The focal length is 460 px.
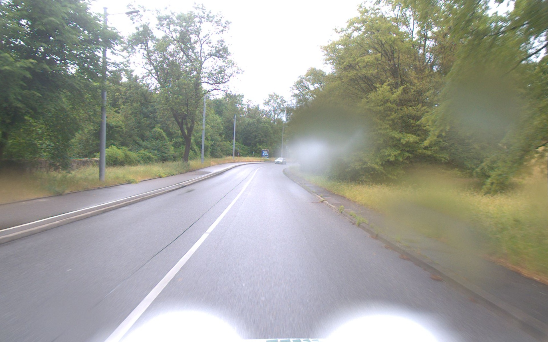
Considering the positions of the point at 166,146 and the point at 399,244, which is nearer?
the point at 399,244

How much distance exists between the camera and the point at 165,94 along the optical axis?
138 ft

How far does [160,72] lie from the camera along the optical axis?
156ft

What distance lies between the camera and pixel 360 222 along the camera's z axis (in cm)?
1269

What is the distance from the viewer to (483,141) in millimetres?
25411

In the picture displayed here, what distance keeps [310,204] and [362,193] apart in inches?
91.4

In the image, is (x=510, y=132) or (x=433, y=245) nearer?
(x=433, y=245)

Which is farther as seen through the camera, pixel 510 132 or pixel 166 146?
pixel 166 146

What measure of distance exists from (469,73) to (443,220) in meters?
3.55

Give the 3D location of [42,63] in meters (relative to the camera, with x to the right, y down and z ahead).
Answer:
(-8.93, -3.79, 17.46)

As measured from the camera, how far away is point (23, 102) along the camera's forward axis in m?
16.6

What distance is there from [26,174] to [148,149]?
32.4 meters

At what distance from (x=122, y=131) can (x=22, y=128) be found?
1324 inches

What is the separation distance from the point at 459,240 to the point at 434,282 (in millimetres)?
3299

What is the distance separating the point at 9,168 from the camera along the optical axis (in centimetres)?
2330

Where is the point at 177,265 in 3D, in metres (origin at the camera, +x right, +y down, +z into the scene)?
(-1.54, 1.43, 7.08)

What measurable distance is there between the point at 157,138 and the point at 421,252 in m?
54.6

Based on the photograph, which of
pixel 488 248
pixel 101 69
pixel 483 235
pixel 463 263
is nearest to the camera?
pixel 463 263

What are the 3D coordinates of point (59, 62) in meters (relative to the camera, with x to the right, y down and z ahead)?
(-8.98, -4.13, 18.86)

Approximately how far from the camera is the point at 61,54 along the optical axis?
17.5 metres

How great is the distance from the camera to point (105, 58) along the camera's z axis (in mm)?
20944

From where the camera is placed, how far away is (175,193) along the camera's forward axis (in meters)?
23.1

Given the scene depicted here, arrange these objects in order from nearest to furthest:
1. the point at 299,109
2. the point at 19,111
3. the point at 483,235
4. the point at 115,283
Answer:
the point at 115,283
the point at 483,235
the point at 19,111
the point at 299,109
